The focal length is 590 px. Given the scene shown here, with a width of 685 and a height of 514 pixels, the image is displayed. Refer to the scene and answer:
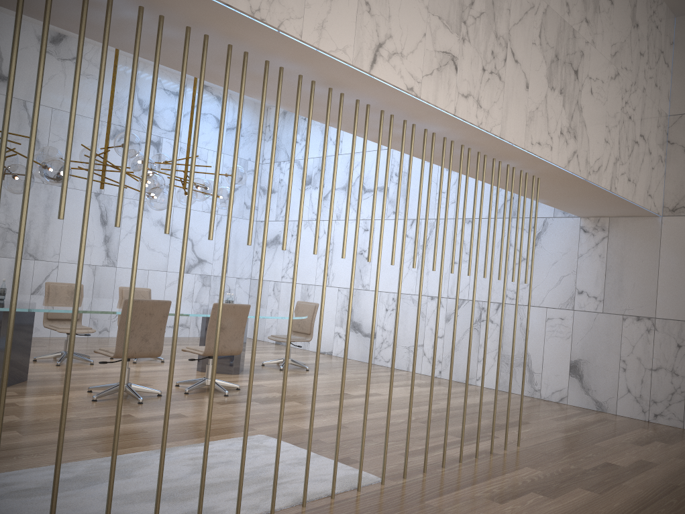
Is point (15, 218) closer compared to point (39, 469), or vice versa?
point (39, 469)

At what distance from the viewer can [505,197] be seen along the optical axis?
504 centimetres

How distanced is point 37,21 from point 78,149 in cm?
204

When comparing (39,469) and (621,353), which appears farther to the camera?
(621,353)

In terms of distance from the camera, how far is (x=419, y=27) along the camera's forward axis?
3.66 m

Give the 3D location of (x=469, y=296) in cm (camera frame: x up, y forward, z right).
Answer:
(-60, 904, 193)

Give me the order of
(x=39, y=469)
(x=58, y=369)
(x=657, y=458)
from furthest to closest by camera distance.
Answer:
(x=58, y=369) > (x=657, y=458) > (x=39, y=469)

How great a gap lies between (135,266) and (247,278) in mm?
10143

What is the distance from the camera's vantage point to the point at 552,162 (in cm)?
505

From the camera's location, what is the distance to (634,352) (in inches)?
289

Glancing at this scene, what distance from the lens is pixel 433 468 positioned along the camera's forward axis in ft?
14.6

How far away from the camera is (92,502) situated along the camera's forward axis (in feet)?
10.5

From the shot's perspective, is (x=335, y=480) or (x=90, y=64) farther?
(x=90, y=64)

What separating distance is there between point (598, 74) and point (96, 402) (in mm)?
5680

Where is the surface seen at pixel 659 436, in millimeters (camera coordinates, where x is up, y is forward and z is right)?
(-1922, 6371, 3400)

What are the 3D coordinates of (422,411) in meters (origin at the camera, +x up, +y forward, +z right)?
(-1.70, 6.54, 0.88)

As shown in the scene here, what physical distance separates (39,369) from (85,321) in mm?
3409

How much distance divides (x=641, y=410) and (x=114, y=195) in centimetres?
886

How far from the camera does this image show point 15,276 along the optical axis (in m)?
2.30

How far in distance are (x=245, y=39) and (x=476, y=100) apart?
5.99 ft

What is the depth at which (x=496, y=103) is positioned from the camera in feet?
14.3

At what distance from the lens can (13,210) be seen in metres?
9.37

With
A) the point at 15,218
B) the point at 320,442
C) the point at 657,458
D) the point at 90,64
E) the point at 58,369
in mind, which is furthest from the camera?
the point at 90,64
